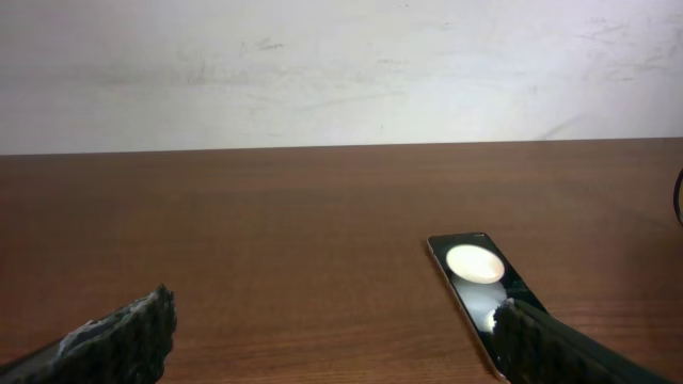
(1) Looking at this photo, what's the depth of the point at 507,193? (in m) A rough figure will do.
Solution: 0.48 meters
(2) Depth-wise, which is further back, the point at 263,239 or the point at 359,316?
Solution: The point at 263,239
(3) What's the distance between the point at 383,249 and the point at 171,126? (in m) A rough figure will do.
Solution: 0.43 meters
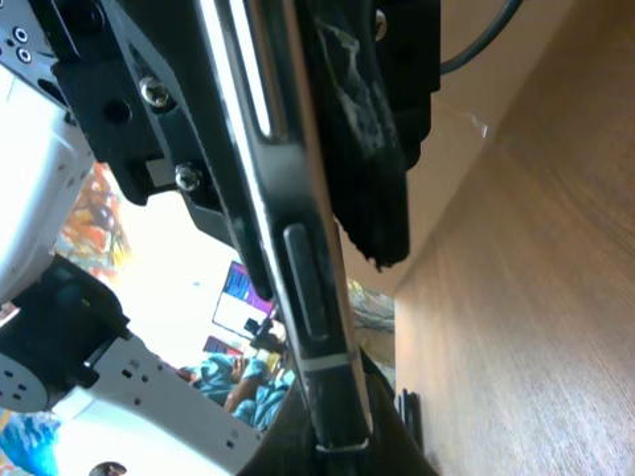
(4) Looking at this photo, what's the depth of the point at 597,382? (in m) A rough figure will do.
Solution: 0.29 meters
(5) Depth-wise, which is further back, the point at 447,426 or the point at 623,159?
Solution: The point at 447,426
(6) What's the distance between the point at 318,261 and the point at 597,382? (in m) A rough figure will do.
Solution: 0.32 meters
